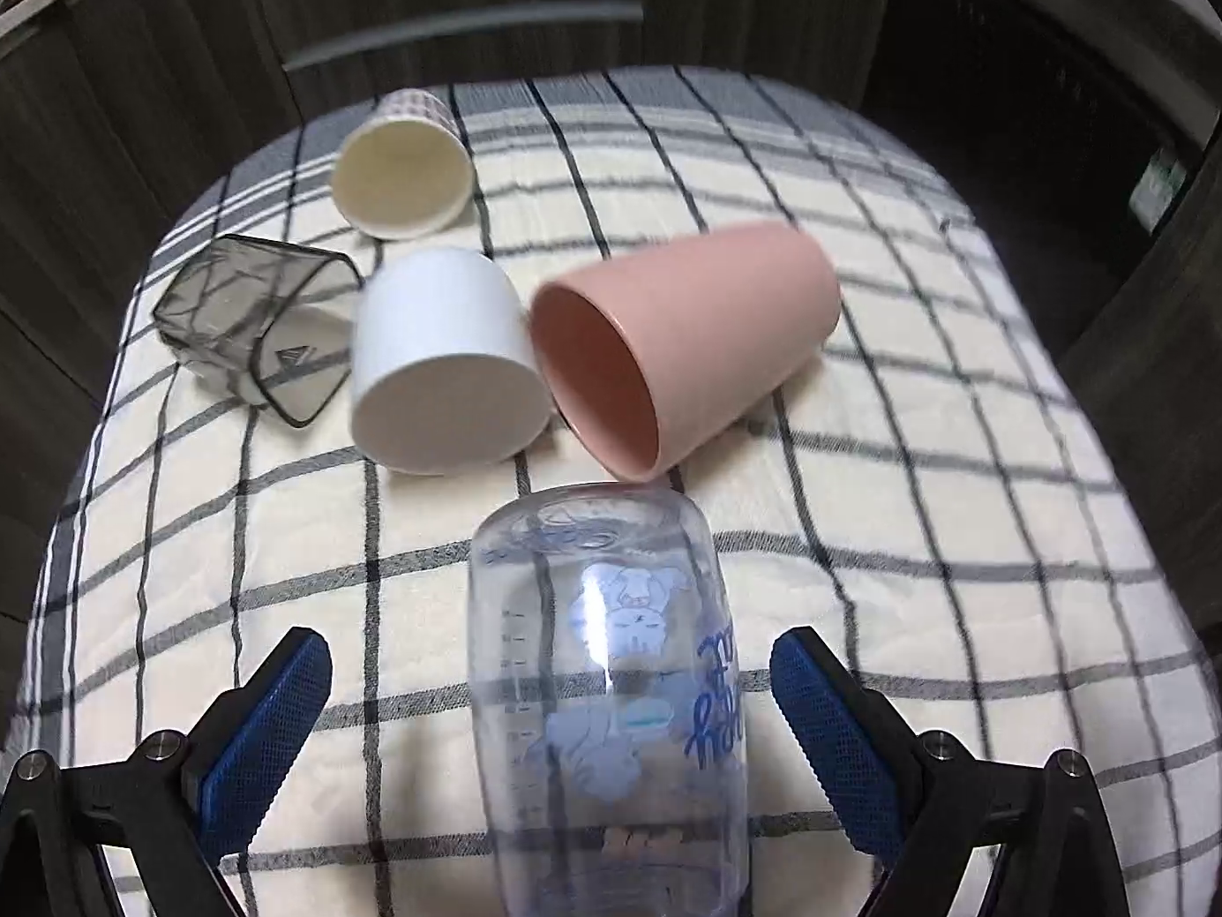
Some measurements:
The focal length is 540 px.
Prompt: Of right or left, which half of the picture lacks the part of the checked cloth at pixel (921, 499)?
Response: left

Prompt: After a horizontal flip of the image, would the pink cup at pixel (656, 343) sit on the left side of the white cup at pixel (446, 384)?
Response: yes

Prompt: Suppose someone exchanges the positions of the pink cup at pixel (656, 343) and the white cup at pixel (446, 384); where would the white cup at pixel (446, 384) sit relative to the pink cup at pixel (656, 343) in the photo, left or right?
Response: right

